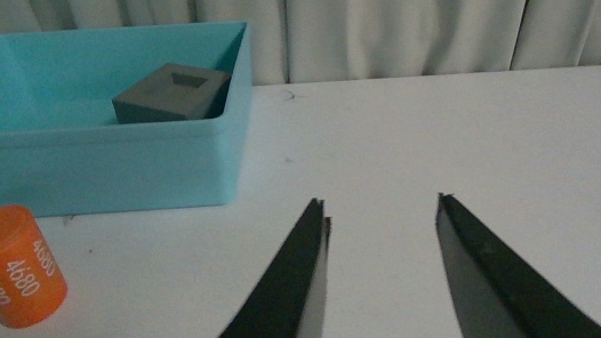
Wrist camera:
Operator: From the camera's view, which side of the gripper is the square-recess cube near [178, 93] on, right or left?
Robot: Left.
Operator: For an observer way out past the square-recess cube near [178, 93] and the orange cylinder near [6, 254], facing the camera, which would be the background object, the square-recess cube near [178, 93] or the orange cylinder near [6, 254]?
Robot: The orange cylinder.
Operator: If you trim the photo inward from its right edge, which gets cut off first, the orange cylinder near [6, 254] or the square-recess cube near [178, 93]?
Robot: The square-recess cube.
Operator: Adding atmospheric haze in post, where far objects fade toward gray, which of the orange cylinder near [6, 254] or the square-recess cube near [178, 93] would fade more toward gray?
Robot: The square-recess cube.
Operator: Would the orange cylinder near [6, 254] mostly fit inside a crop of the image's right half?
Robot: No.
